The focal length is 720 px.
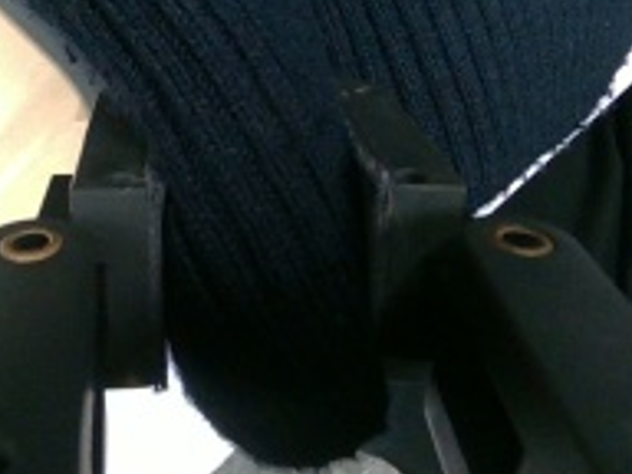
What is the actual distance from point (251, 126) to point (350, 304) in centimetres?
2.7

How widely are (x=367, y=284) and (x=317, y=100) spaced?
2.5cm

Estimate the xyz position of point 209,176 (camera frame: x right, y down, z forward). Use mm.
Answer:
(-14, -8, 91)

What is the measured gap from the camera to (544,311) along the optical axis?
7.1cm

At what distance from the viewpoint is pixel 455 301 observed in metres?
0.083

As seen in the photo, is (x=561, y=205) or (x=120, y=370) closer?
(x=120, y=370)

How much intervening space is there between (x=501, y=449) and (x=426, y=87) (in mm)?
72

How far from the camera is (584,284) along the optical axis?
7.6 cm

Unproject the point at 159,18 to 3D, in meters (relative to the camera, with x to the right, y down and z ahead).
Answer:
(-0.020, -0.028, 0.089)

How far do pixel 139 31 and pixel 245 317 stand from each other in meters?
0.040

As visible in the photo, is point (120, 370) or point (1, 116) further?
point (1, 116)

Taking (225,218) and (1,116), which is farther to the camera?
(1,116)

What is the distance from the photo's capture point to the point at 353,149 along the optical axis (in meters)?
0.096

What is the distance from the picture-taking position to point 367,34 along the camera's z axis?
0.122 metres

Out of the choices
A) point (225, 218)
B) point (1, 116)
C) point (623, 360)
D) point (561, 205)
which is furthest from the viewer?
point (561, 205)

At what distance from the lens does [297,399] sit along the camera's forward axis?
10.1 cm

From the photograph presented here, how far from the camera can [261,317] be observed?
96mm

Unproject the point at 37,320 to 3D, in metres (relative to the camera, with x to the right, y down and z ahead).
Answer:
(-0.026, 0.008, 0.064)

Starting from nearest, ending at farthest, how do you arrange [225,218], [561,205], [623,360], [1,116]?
[623,360]
[225,218]
[1,116]
[561,205]

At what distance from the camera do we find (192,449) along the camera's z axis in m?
0.257

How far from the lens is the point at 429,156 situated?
0.091 meters
